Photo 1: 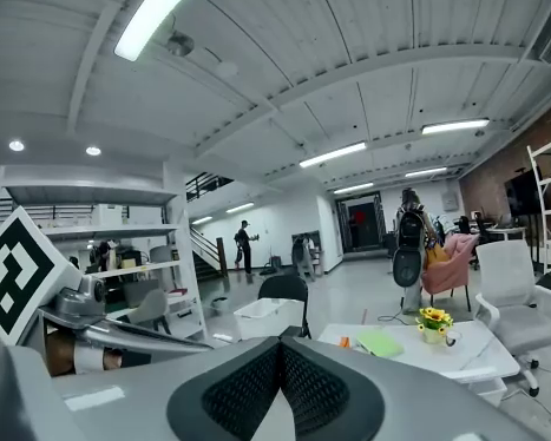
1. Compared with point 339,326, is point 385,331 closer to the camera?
Yes.
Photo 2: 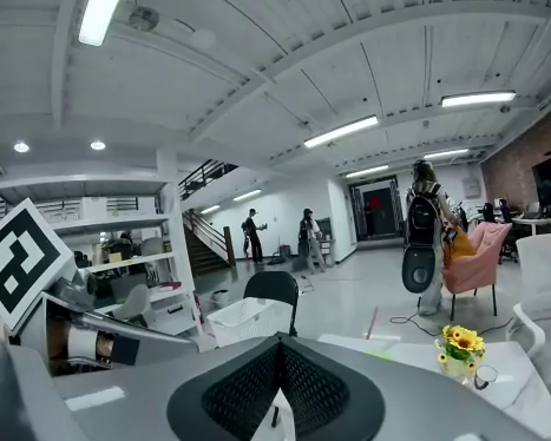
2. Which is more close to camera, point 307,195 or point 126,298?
Point 126,298.
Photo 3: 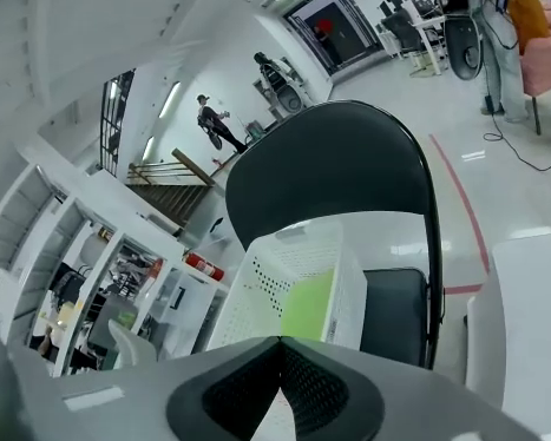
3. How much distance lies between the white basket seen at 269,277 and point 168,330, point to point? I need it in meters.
1.56 metres.
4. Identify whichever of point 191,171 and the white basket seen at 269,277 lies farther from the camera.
Point 191,171.
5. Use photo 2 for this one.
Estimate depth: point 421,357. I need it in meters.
0.46 metres.
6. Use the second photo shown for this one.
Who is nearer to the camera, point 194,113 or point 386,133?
Point 194,113.
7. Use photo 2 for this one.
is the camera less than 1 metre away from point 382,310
No.
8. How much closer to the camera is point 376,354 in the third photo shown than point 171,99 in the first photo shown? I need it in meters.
1.58 metres.
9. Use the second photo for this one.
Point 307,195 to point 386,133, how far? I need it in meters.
2.48 metres.
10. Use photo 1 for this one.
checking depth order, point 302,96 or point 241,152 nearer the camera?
Point 302,96.
